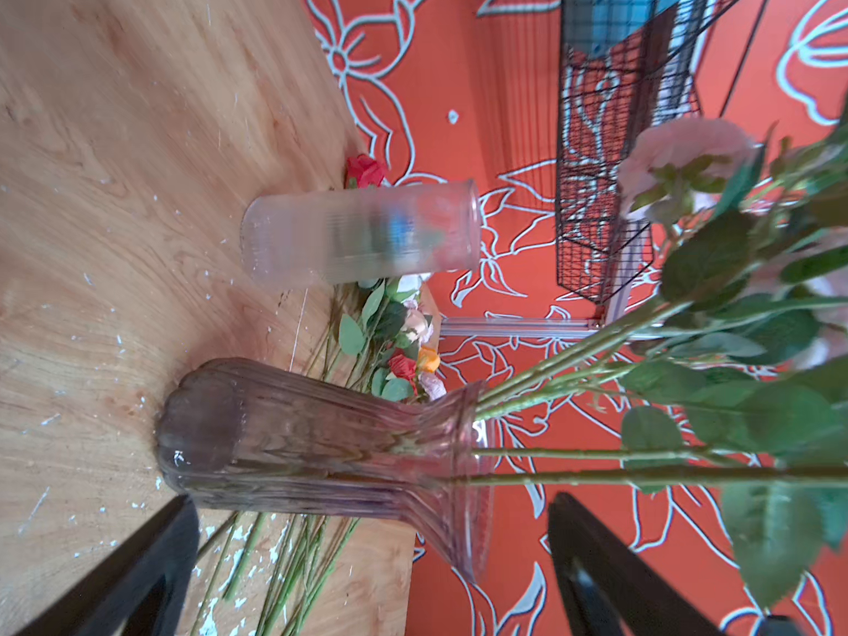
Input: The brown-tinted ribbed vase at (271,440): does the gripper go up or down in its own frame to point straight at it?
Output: Down.
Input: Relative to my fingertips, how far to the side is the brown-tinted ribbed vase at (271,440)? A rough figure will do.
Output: 6 centimetres to the left.
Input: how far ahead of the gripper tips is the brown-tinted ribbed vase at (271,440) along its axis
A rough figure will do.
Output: Approx. 11 centimetres.
